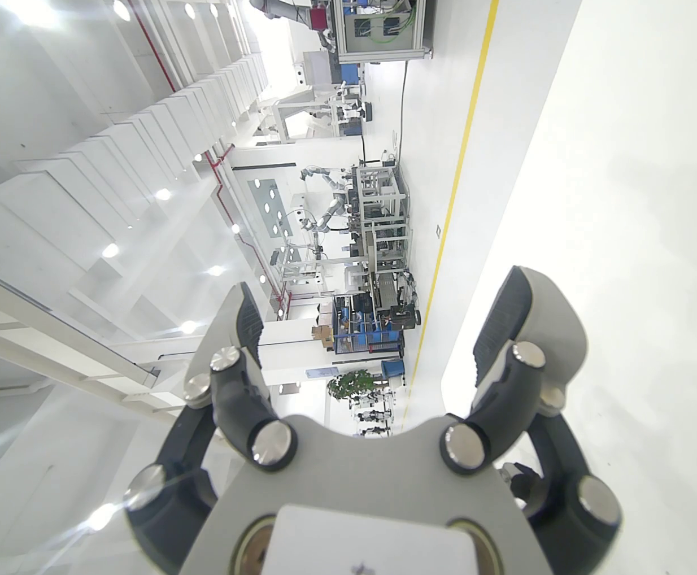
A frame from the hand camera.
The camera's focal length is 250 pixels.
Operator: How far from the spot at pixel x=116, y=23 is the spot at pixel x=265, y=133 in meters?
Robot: 2.93 m
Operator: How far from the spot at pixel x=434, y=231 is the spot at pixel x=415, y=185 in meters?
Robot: 1.00 m
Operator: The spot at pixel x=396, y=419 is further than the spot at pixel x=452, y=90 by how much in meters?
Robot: 4.79 m
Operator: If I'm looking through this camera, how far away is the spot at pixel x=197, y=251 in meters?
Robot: 5.49 m
